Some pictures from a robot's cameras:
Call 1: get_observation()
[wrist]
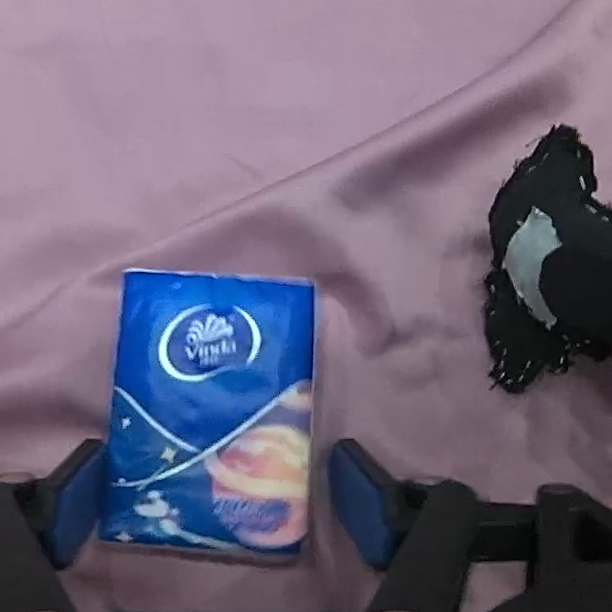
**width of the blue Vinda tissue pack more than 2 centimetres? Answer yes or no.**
yes

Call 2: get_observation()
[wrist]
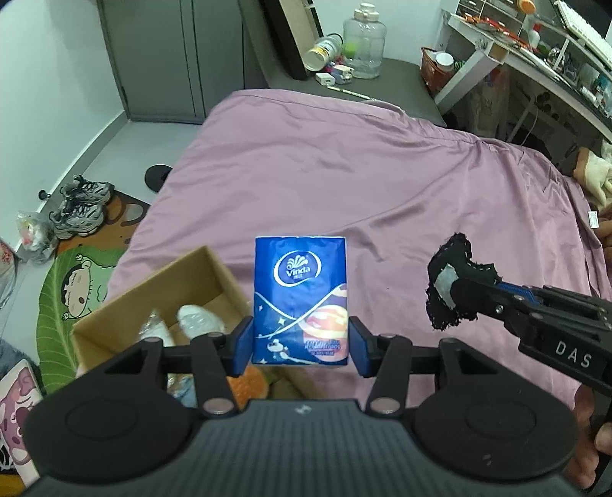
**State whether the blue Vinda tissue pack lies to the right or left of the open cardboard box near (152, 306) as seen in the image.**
right

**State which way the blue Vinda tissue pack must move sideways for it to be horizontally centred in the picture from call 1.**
right

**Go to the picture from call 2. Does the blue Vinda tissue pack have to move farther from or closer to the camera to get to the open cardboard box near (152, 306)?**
farther

